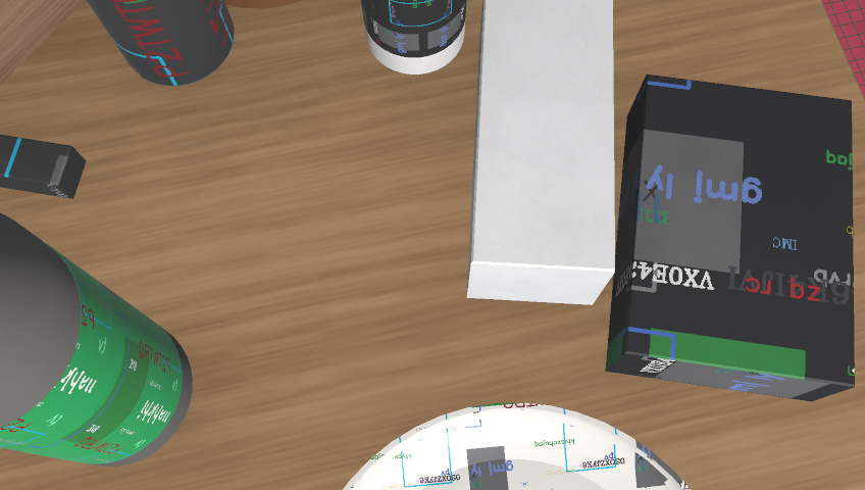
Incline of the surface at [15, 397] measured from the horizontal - 90°
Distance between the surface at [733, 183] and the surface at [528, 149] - 8 cm
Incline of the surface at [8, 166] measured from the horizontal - 0°
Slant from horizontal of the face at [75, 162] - 90°
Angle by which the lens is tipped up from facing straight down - 19°
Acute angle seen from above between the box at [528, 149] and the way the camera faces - 5°
